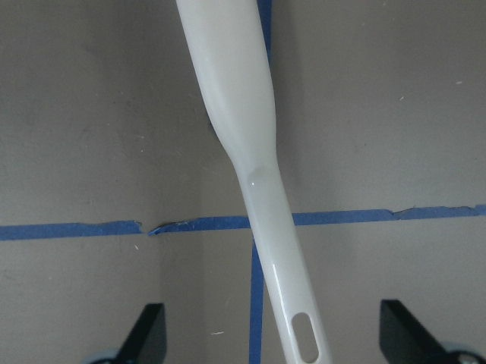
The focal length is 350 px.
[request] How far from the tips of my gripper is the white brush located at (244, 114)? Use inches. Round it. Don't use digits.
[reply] Four inches.
